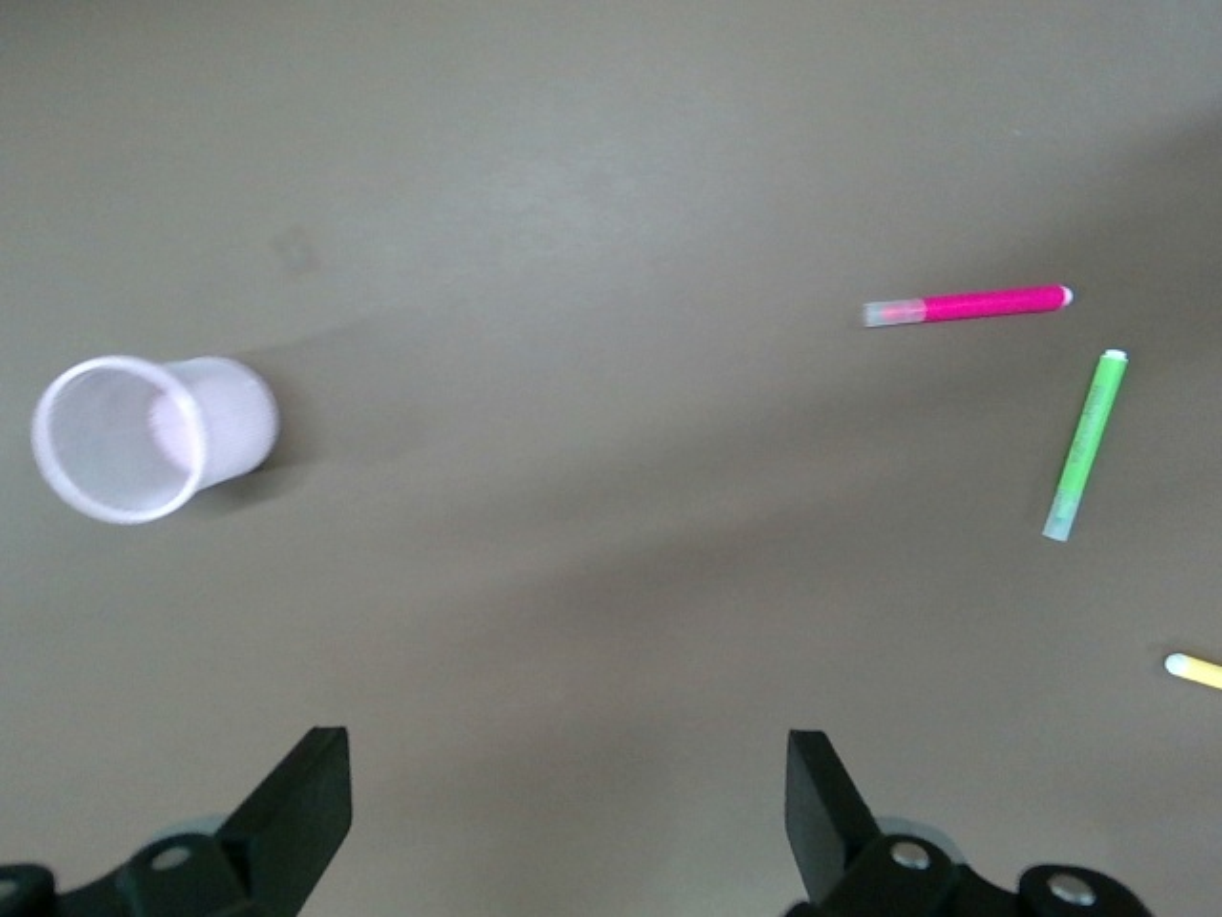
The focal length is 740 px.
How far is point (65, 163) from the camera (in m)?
0.449
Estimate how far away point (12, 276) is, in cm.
46.3
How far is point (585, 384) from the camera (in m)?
0.481
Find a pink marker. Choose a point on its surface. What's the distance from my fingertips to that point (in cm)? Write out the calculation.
Where the fingertips would meet: at (570, 746), depth ≈ 16.4 cm
Pink marker: at (951, 306), depth ≈ 46.8 cm
Forward = object depth − fingertip depth = 46.8 − 16.4 = 30.4 cm
Right of the fingertips ≈ 22.3 cm
Down from the fingertips ≈ -16.4 cm
Straight-line distance = √(forward² + right² + down²) = √(30.4² + 22.3² + (-16.4)²) = 41.1 cm
